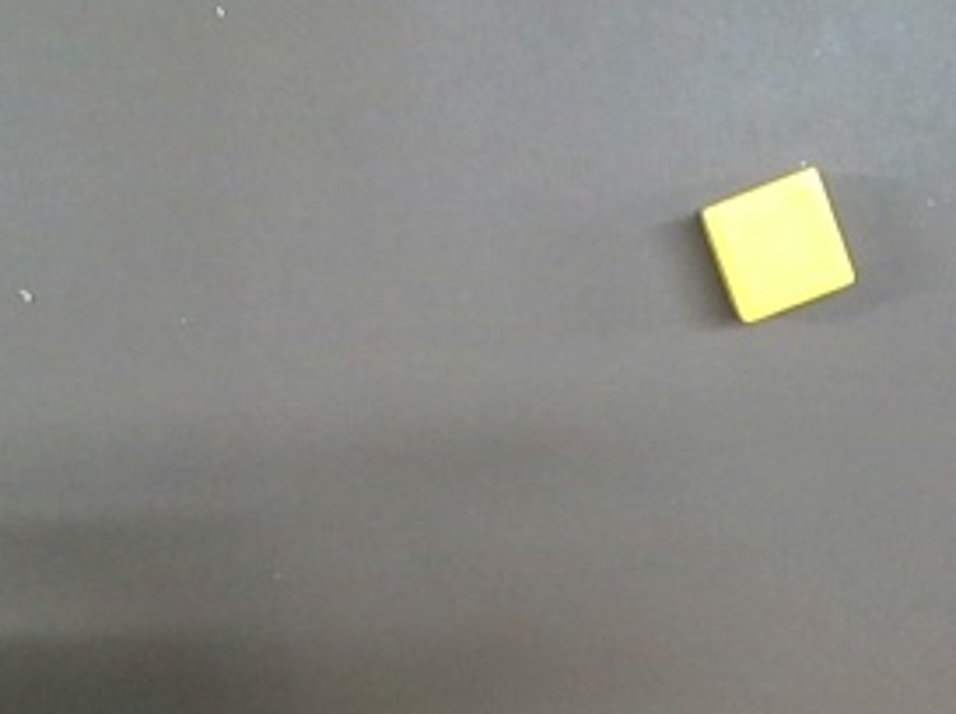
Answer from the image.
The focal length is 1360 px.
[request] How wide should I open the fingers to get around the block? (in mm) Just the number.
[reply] 54
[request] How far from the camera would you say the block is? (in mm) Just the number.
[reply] 552
